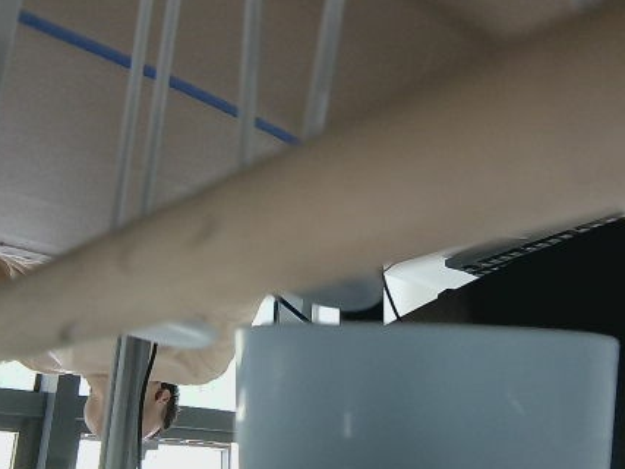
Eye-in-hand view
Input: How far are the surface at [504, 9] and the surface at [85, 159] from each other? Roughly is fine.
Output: roughly 29 cm
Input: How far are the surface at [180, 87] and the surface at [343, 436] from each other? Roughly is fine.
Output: roughly 31 cm
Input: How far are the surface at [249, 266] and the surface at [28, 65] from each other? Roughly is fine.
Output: roughly 33 cm
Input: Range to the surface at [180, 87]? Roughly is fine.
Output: roughly 37 cm
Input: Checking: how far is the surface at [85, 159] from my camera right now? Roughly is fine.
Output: roughly 46 cm
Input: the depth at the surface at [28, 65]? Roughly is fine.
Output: roughly 36 cm
